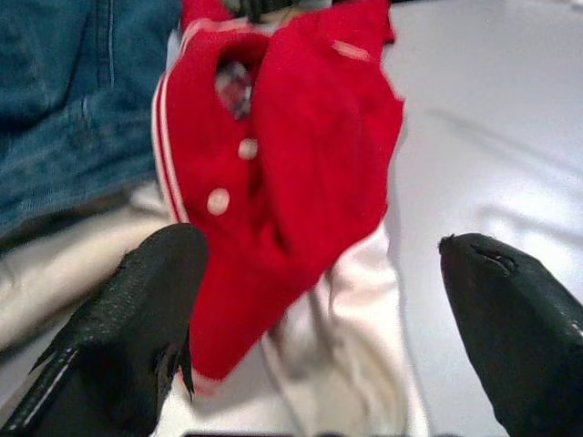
### how far is the spot at pixel column 283, row 327 from the spot at pixel column 92, row 139 in real life
Measure in cm. Roughly is fine. Answer in JSON.
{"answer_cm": 12}

### Find the distance between the spot at pixel column 92, row 139 and the camera. Measure in cm. Roughly is fine. Answer in JSON.
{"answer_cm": 17}

### how far apart the spot at pixel column 175, row 86 and the spot at pixel column 334, row 55
Measure in cm. Roughly is fine. Answer in JSON.
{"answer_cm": 16}

### Which object, the spot at pixel column 175, row 86 or the spot at pixel column 303, row 320, has more distance to the camera? Answer in JSON.
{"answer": "spot at pixel column 175, row 86"}

### I need to know: is the spot at pixel column 334, row 55 over 40 cm from the camera? Answer in JSON.
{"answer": false}

### What distance separates the spot at pixel column 283, row 327 from the camera (cm)? Roughly is fine. Answer in JSON.
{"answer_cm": 15}

